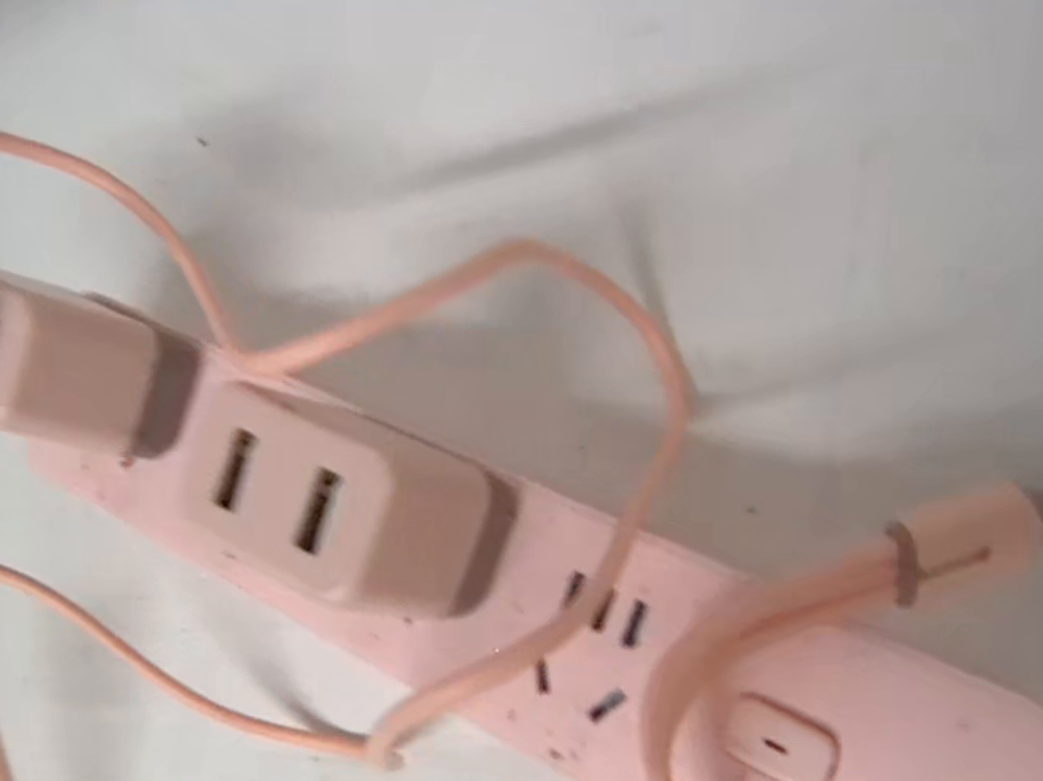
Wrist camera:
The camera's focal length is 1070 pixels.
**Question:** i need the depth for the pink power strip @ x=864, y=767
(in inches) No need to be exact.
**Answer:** Around 7 in.

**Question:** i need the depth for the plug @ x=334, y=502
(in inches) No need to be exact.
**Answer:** Around 7 in.

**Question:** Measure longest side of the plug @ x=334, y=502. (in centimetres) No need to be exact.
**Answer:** Approximately 5 cm.

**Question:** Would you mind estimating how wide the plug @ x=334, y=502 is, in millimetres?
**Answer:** Something like 27 mm.

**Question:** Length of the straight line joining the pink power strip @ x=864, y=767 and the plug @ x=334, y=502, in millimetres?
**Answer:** Estimated: 93 mm.

